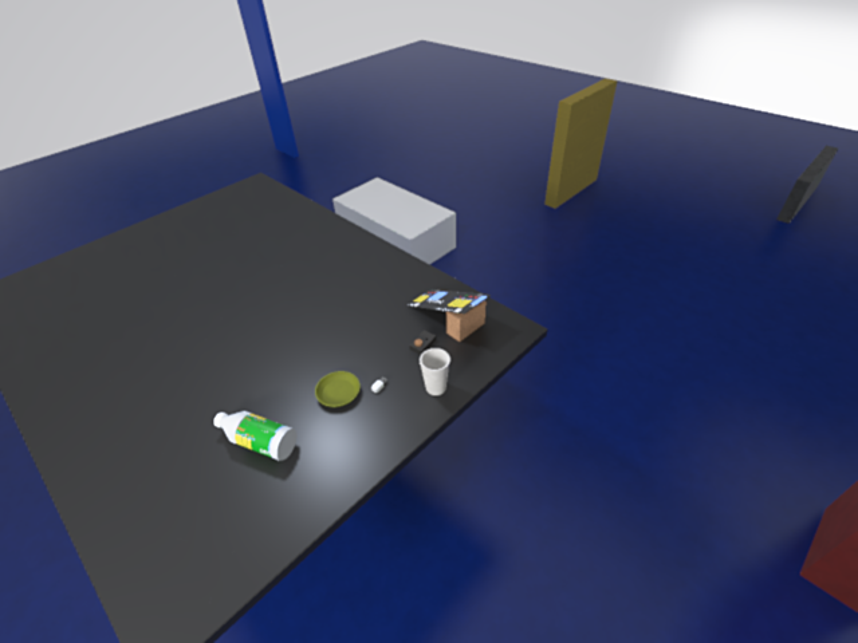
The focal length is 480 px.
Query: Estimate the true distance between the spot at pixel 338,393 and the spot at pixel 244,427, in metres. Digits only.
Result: 0.221
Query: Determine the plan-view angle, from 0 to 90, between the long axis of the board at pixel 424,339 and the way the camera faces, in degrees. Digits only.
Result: 37
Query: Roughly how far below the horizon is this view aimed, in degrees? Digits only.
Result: 43
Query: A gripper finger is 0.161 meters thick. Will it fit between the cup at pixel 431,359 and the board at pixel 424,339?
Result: no
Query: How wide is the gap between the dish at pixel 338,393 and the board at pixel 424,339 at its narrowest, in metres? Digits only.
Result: 0.159
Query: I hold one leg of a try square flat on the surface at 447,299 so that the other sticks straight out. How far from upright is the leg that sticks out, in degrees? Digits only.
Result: 26
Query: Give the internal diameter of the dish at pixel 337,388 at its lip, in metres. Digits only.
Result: 0.097
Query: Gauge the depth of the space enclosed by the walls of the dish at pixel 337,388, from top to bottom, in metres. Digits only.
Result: 0.013
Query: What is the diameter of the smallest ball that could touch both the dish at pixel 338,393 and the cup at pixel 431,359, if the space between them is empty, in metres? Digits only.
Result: 0.151
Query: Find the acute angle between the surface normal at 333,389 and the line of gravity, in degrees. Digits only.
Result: 2
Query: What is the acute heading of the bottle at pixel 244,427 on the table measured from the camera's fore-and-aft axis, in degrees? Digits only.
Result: 65
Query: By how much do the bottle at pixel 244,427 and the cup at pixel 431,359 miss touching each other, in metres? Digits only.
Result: 0.298
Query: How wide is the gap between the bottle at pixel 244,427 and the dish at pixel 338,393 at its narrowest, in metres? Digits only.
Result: 0.093
